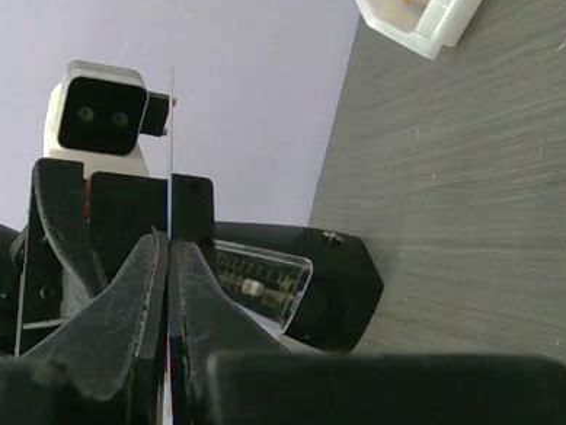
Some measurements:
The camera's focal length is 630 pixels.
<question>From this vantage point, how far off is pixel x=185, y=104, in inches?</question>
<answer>approximately 33.4 in</answer>
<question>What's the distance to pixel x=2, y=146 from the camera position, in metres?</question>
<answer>approximately 0.777 m</answer>
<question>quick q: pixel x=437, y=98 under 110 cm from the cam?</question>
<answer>yes</answer>
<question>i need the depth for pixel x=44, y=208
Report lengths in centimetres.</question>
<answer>approximately 26.2 cm</answer>
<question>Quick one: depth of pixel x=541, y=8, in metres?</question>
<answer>approximately 0.481 m</answer>
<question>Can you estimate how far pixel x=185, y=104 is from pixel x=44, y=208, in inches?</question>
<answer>approximately 23.8 in</answer>
